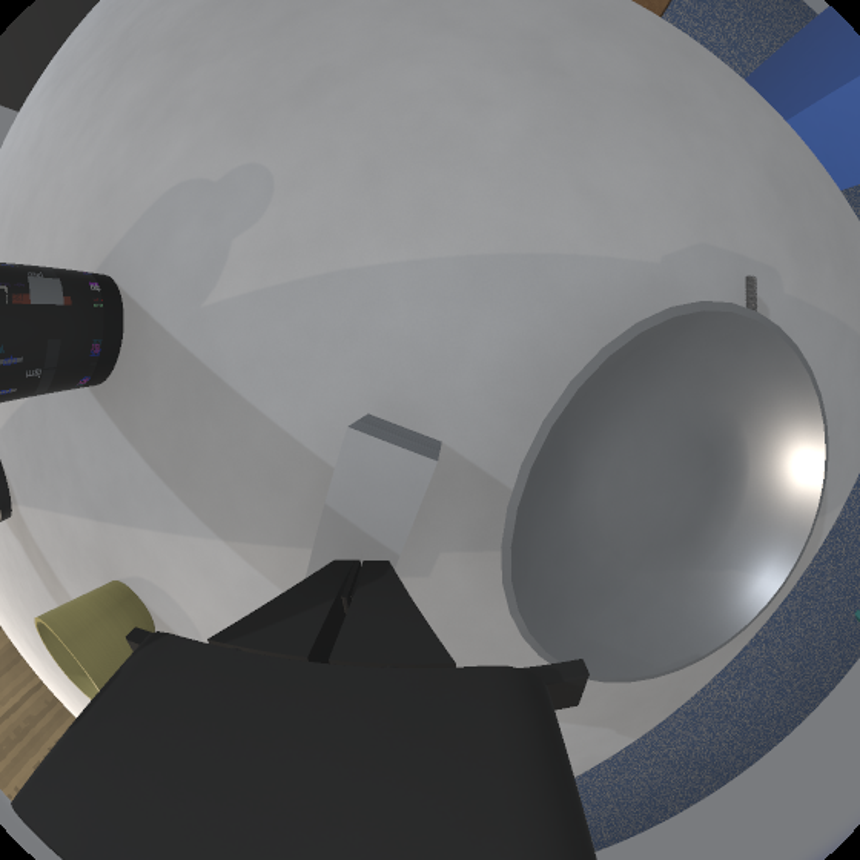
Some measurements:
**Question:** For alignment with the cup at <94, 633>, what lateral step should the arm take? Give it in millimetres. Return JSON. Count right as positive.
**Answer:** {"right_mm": -182}

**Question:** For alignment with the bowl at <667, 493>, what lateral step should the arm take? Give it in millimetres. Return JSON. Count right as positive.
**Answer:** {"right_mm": 125}

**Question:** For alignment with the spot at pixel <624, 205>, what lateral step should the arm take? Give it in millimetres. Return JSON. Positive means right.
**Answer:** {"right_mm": 102}

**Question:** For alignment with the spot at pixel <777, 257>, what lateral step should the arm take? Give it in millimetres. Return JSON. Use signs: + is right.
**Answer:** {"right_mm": 198}

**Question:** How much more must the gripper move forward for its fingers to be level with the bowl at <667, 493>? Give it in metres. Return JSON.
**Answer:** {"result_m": 0.019}

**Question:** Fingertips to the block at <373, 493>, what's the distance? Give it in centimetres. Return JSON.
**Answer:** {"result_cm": 2.7}

